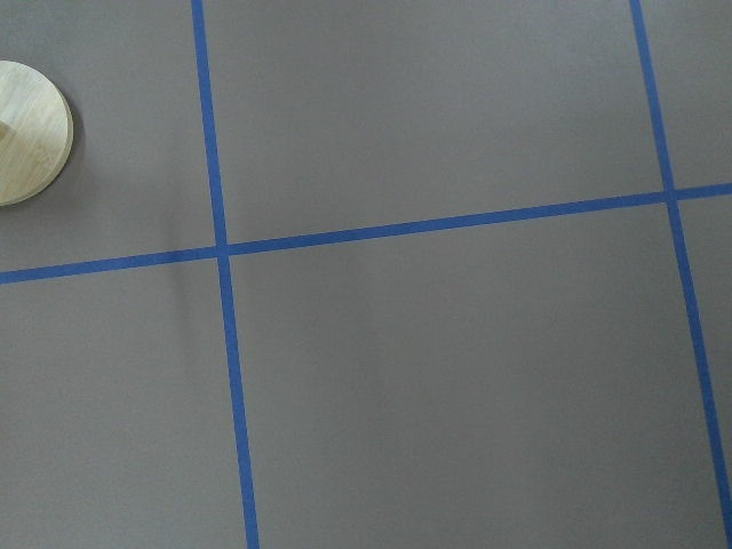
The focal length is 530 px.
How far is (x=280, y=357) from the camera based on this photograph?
0.454 m

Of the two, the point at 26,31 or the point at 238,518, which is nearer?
the point at 238,518

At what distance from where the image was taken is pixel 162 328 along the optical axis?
45.4cm

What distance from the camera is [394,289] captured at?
462 mm

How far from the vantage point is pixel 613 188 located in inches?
18.70

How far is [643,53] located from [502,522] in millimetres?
437

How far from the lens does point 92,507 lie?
0.440 meters

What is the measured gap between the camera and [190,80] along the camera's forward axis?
0.475 m

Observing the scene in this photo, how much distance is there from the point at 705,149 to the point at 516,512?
1.195ft

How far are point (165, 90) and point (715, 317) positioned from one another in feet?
1.726

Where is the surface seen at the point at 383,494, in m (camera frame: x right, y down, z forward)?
(0.014, 0.182, 0.446)

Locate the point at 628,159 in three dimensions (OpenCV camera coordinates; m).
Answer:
(0.235, -0.106, 0.478)

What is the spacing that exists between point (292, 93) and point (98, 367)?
291mm

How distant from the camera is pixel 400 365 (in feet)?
1.497

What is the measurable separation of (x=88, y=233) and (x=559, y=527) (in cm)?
47.4

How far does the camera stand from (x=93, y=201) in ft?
1.518

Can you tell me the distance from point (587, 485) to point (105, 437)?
0.408 m

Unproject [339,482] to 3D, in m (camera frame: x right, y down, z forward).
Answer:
(-0.023, 0.171, 0.446)

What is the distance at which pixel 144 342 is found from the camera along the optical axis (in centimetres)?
45.3
